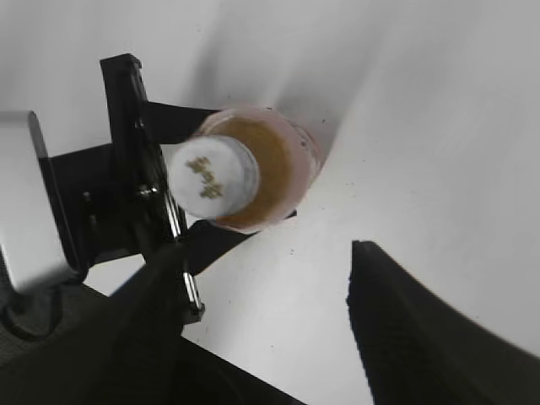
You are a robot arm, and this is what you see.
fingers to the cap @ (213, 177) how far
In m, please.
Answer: 0.04
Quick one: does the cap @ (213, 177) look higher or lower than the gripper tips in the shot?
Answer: higher
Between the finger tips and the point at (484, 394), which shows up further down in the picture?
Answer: the point at (484, 394)
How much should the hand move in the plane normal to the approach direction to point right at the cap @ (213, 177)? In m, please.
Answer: left: 0.02 and up: 0.02
